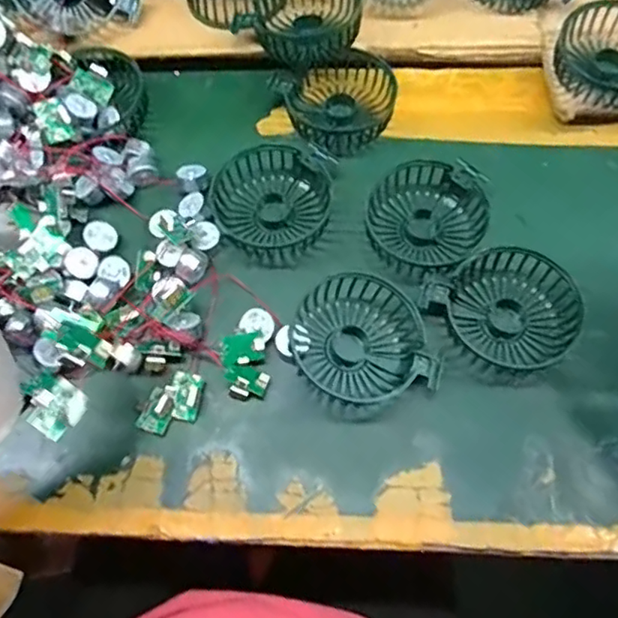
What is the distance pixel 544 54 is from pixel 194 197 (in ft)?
1.057

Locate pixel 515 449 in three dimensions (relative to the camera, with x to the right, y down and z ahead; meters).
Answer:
(0.133, 0.091, 0.385)

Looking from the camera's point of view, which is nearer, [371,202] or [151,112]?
[371,202]

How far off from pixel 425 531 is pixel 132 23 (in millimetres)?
468

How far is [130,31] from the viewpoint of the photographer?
51.7 cm

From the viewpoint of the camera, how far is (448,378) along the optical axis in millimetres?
405

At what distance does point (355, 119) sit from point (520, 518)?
32.2cm

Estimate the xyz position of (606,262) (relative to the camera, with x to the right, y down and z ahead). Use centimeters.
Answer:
(22.4, -3.5, 45.0)

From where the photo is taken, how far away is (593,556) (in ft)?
1.168

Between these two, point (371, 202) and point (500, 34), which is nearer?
point (371, 202)

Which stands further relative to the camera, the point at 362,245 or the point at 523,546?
the point at 362,245

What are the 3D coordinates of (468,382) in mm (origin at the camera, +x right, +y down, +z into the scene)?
(107, 50, 404)

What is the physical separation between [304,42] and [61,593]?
488 millimetres

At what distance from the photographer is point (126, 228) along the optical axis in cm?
46.1

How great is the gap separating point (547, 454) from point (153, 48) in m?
0.451

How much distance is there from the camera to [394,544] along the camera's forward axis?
0.364 meters

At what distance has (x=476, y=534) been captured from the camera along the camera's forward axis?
1.192ft

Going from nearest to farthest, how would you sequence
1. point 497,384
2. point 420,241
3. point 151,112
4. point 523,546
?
point 523,546 → point 497,384 → point 420,241 → point 151,112

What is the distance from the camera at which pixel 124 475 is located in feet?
1.255

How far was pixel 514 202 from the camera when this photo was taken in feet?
1.549

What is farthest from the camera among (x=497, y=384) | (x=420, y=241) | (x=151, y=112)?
(x=151, y=112)

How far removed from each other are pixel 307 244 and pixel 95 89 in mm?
212

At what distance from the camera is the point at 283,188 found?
47.0 cm
